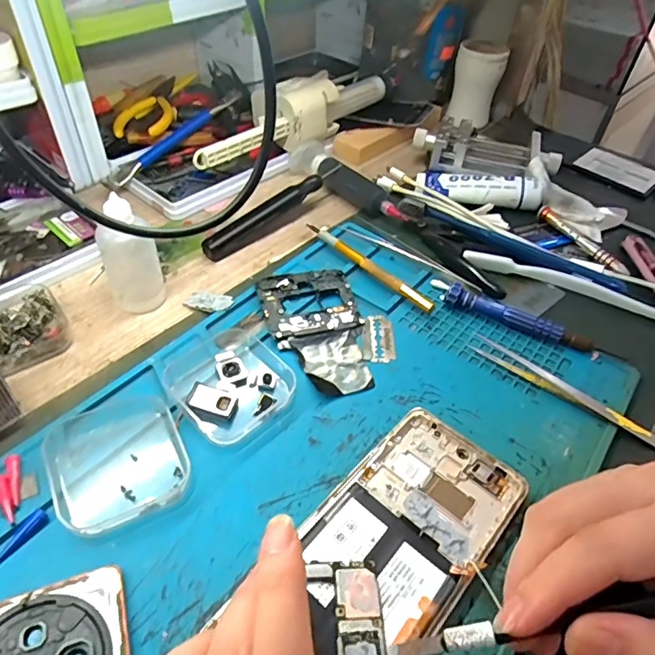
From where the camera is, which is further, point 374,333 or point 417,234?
point 417,234

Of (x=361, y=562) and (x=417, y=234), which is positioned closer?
(x=361, y=562)

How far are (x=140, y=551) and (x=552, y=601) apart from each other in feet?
0.581

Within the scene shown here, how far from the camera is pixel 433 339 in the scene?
0.344m

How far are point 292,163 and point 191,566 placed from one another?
1.213 feet

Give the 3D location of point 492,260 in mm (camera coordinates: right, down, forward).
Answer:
(129, -52, 392)

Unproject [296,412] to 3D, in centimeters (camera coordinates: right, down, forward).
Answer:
(-1.8, 5.0, 29.6)

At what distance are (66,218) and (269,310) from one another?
0.201 metres

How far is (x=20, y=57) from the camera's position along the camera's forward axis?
1.218 ft

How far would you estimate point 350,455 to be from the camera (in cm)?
27.9

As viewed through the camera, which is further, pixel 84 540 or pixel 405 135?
pixel 405 135

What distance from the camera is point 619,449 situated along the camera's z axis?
11.62 inches

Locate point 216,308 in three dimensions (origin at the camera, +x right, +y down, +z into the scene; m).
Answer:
(-0.077, -0.013, 0.349)

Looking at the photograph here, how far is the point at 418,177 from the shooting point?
0.487 metres

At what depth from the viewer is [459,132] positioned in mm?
486

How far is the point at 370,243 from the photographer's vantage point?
0.405 m

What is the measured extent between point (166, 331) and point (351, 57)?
1.578ft

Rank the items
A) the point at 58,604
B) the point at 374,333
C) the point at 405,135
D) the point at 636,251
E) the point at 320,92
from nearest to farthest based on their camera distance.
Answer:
the point at 58,604 < the point at 374,333 < the point at 636,251 < the point at 320,92 < the point at 405,135

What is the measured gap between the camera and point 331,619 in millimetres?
215

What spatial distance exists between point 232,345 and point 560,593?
219mm

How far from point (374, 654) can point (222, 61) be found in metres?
0.563

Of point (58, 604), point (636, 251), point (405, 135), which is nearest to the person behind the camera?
point (58, 604)

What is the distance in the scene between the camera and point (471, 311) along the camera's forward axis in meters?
0.359
